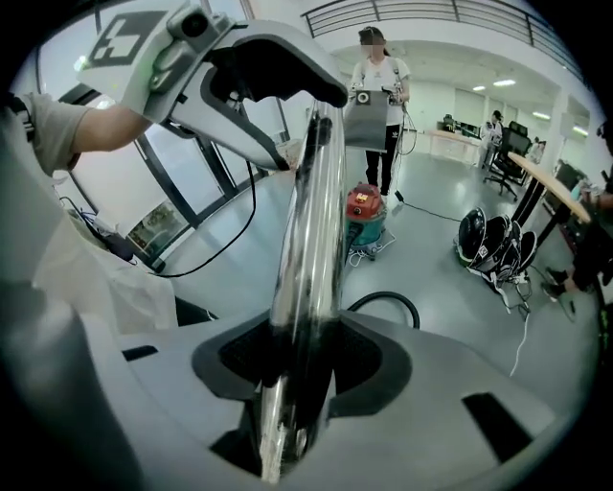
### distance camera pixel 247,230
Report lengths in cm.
Looks like 167.1 centimeters.

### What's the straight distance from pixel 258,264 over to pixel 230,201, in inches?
It comes to 66.0 inches.

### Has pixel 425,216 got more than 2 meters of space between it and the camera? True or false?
False.

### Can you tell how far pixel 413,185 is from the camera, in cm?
Approximately 158.3 centimeters.

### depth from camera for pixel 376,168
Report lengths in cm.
Somewhere near 124.2 centimeters.

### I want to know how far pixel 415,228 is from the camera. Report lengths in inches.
About 44.2 inches.

